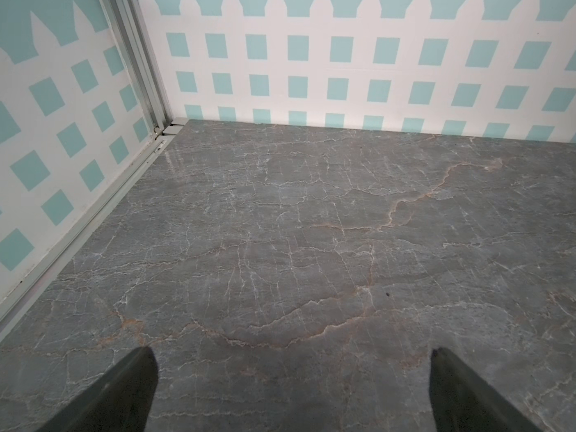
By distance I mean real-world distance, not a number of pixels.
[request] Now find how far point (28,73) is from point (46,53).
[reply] 3.1cm
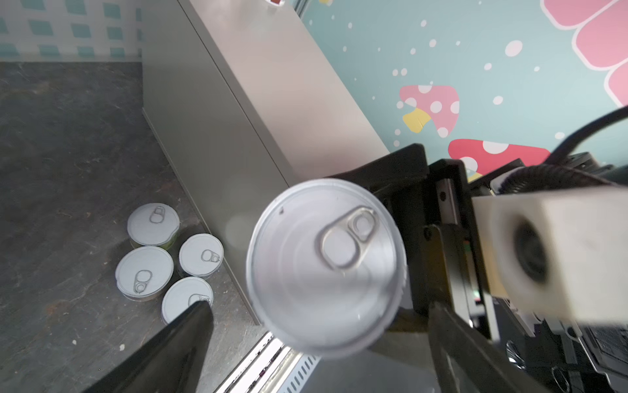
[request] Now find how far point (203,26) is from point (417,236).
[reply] 31.3cm
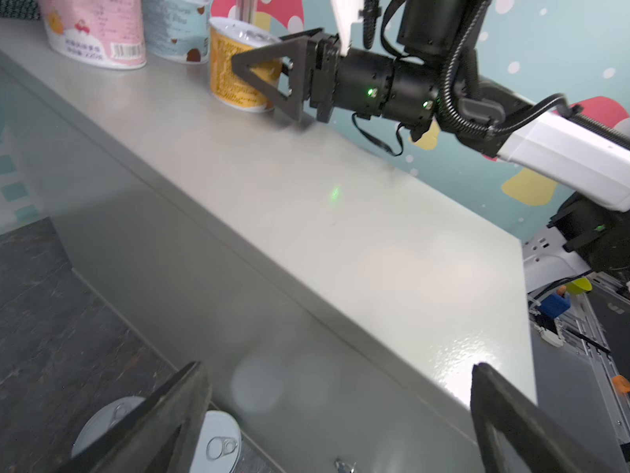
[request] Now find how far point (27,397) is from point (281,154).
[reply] 43.8cm
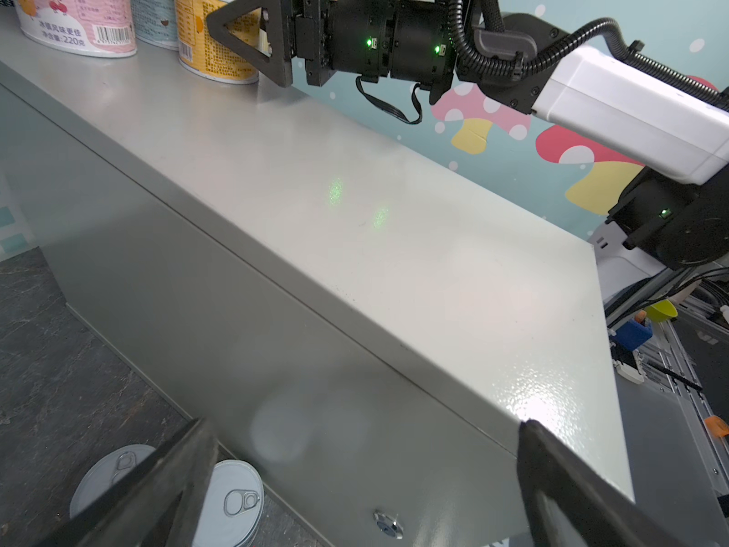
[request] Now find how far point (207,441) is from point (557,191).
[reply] 72.8cm
